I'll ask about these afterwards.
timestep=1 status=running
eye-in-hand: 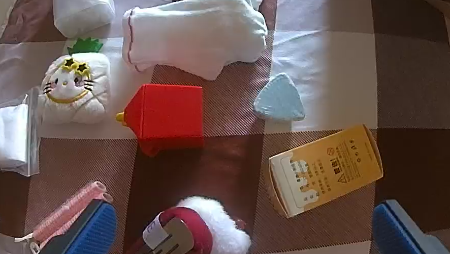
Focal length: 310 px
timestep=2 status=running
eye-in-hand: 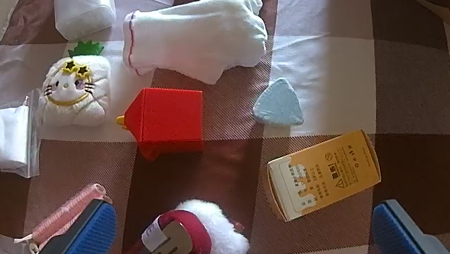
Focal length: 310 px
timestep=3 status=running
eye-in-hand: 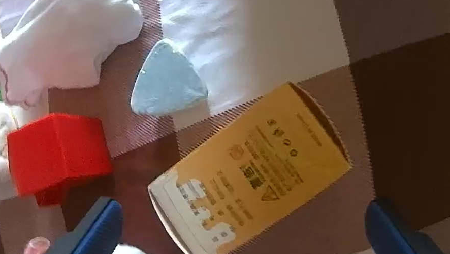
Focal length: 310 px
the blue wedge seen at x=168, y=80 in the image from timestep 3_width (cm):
4
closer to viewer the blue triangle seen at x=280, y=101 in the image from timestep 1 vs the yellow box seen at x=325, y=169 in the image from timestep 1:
yellow box
